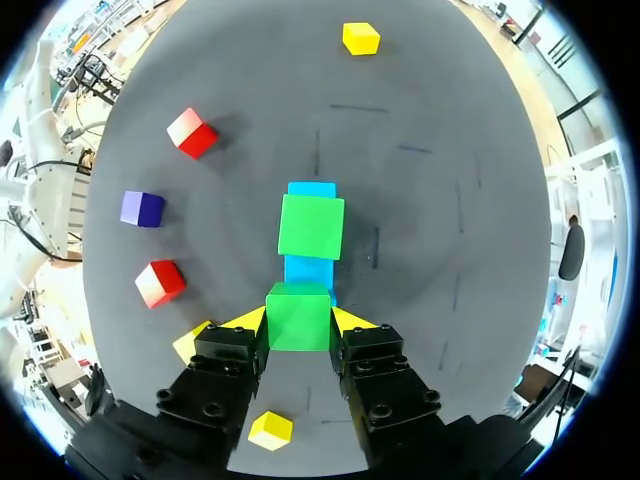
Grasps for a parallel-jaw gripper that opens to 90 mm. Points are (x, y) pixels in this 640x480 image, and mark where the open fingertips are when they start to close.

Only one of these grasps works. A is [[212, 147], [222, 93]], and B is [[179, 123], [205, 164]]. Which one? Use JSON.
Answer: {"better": "B", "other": "slips"}

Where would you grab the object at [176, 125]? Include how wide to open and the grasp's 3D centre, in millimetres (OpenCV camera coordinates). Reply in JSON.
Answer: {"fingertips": [[176, 156], [217, 117]], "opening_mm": 52, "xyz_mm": [-100, -88, 160]}

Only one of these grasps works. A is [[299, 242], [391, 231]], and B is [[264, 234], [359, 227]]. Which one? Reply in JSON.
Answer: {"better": "B", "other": "finger_hits_object"}

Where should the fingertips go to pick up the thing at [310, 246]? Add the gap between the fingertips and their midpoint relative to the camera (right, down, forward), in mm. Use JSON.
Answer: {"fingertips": [[270, 228], [354, 231]], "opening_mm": 52, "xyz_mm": [3, -2, 130]}

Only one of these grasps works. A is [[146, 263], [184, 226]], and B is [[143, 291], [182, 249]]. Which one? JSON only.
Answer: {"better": "B", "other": "slips"}

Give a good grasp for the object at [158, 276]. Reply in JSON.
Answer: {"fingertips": [[147, 251], [185, 318]]}

